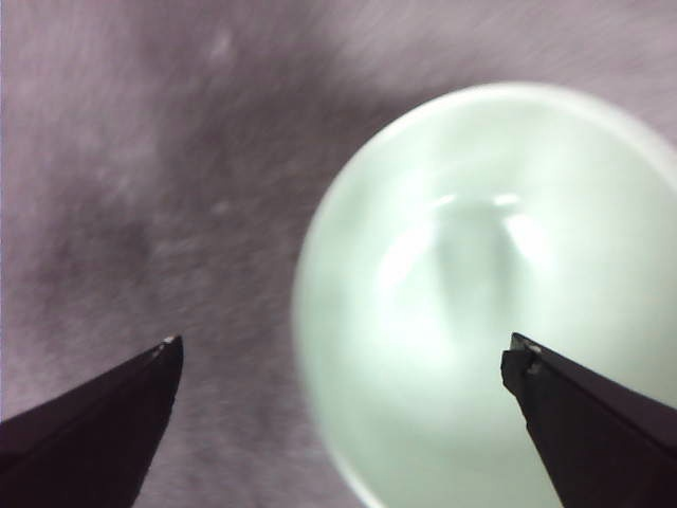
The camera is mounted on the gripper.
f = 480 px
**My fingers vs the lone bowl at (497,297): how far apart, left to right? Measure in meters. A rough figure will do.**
Right by 0.07 m.

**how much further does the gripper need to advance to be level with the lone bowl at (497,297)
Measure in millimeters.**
Approx. 72 mm.

